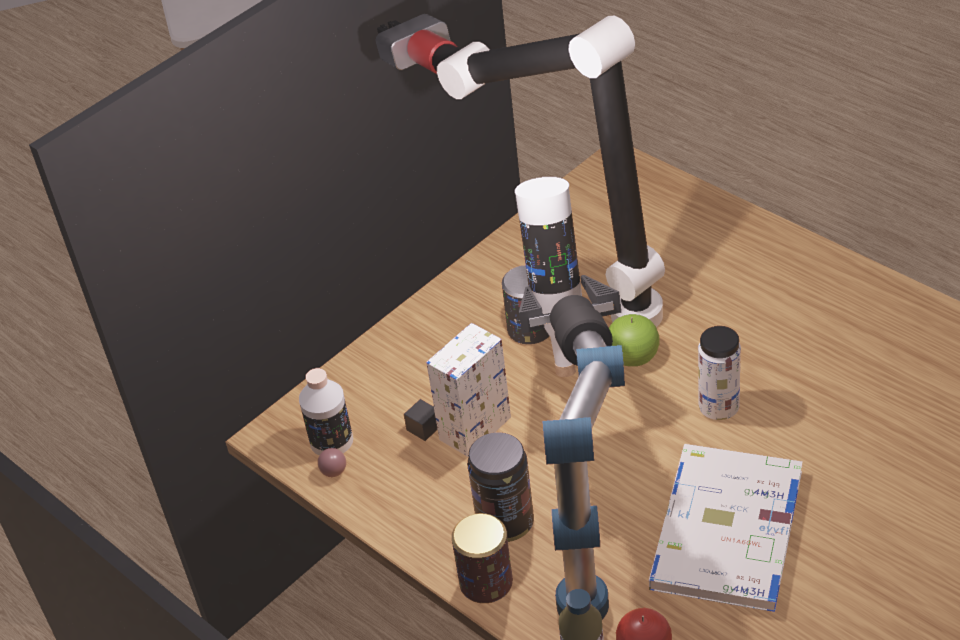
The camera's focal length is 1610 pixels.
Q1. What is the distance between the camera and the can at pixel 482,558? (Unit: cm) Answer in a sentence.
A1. That's 213cm.

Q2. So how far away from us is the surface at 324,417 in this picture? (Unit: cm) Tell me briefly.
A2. About 236cm from the camera.

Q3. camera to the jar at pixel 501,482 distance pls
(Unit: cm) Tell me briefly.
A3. Estimated at 218cm.

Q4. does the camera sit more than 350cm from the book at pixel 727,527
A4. nope

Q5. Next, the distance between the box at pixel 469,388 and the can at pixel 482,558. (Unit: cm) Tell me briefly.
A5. Looks like 29cm.

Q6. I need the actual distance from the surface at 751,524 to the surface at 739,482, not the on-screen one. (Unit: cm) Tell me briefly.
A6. ~8cm

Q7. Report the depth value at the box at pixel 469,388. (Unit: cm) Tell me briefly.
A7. Estimated at 231cm.

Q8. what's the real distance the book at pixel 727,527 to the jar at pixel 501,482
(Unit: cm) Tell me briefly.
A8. Close to 32cm.

